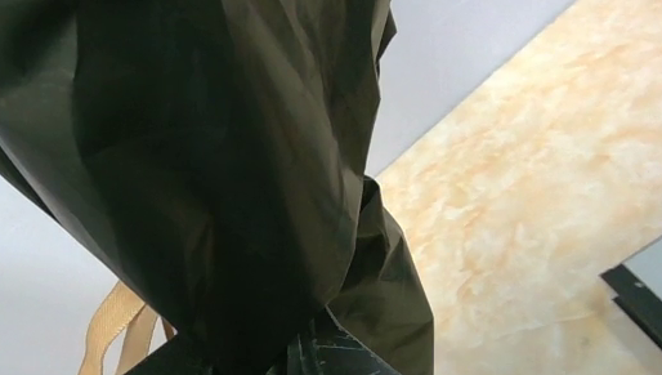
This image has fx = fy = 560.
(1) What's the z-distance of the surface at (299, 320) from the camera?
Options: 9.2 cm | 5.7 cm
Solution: 9.2 cm
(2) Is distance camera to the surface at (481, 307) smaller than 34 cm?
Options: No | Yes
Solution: No
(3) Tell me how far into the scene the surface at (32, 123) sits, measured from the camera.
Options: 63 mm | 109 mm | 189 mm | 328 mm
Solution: 63 mm
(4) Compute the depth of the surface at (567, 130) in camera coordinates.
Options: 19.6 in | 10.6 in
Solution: 19.6 in
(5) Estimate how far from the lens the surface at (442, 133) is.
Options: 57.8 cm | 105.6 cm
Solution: 57.8 cm
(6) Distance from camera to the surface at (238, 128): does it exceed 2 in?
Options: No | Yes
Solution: Yes
